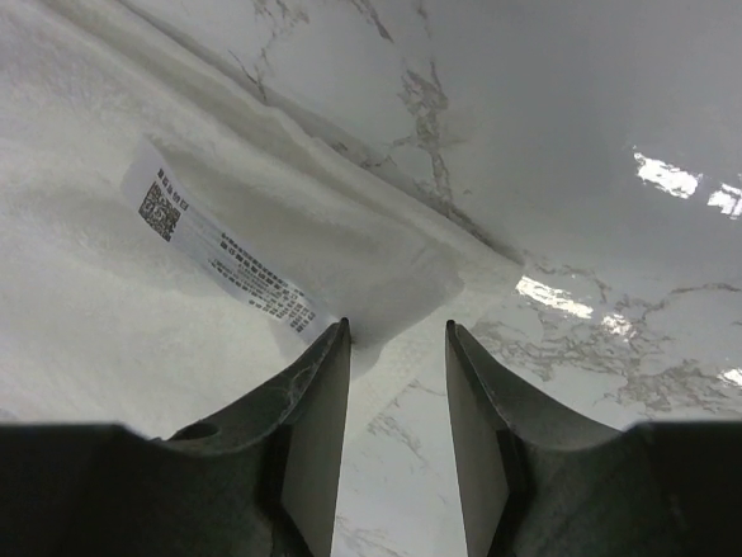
Operator: how much further forward from the gripper tips to the care label at (x=165, y=204)
(in cm) A rough figure will do. Leave out the unit.
Robot: 4
Operator: Is the gap between the fingertips and the white towel at (x=119, y=331) smaller than 33 cm?
Robot: Yes
Operator: need to line the fingers up with the care label at (x=165, y=204), which way, left or right?
Robot: left
